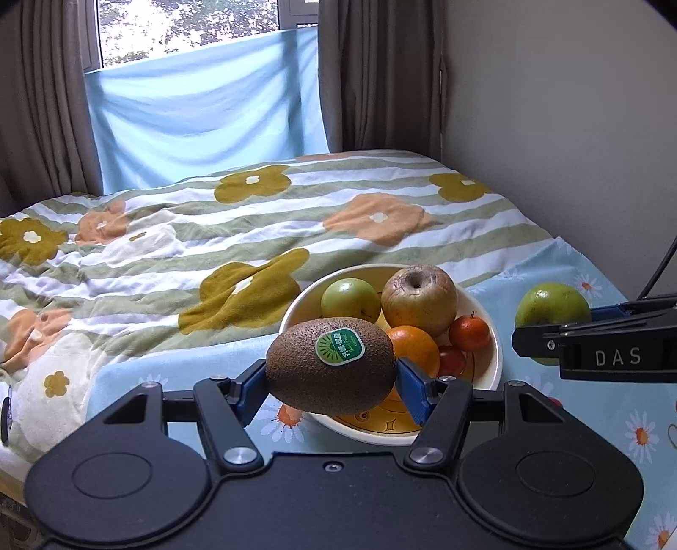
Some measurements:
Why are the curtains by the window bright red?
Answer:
They aren't red; they're grayish brown.
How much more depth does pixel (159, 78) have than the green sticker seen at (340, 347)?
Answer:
881 mm
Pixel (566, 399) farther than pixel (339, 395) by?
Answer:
114 mm
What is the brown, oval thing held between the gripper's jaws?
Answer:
It is a kiwi fruit.
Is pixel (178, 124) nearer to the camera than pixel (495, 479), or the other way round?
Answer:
pixel (495, 479)
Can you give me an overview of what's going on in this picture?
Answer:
A black gripper is holding a brown fruit in front of a bowl of fruit that sits on a light blue floral cloth. Behind it is a bed with a striped, flowered cover, and a window partly covered by a blue cloth. At the right, part of another gripper is near a green fruit.
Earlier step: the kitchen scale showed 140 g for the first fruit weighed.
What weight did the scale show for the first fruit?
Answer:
140 g
